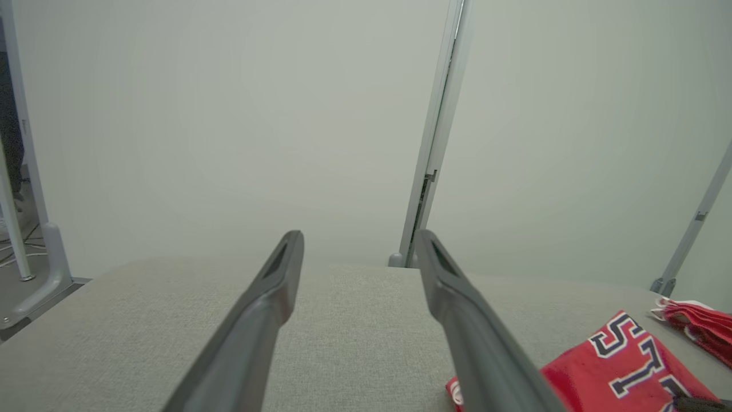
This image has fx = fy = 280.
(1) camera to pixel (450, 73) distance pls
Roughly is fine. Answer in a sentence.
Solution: It's 0.69 meters away.
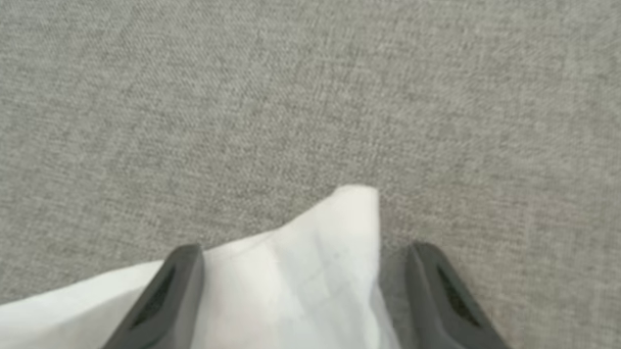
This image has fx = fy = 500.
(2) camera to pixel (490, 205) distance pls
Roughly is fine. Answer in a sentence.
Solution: It's 0.12 meters away.
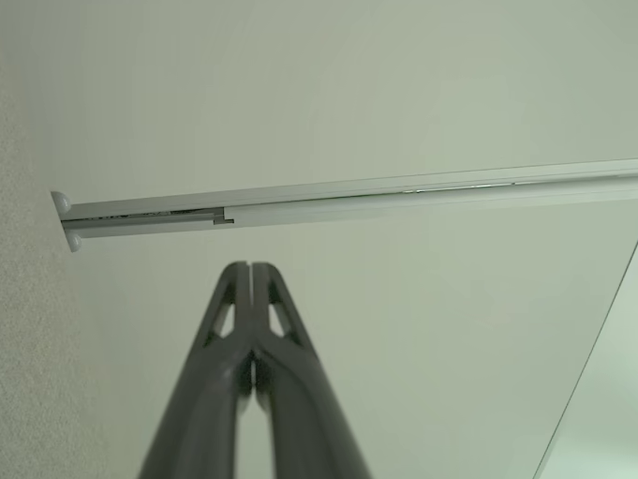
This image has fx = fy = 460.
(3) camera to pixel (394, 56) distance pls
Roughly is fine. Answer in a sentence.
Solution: It's 0.64 meters away.
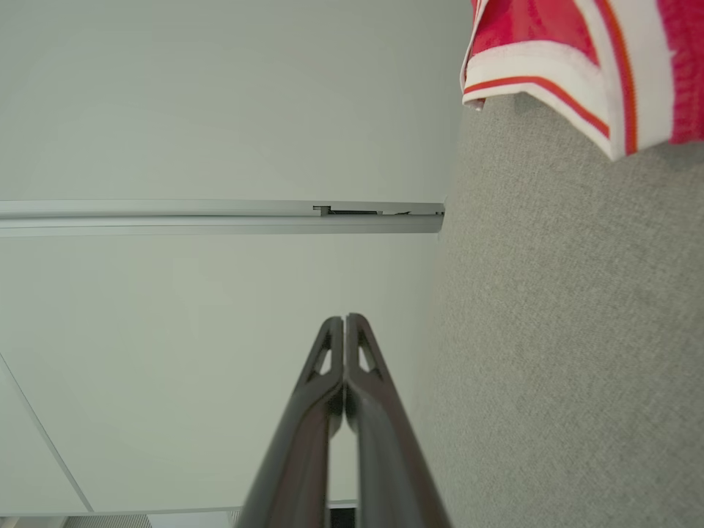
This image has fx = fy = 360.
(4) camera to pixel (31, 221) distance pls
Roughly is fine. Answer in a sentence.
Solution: It's 0.59 meters away.
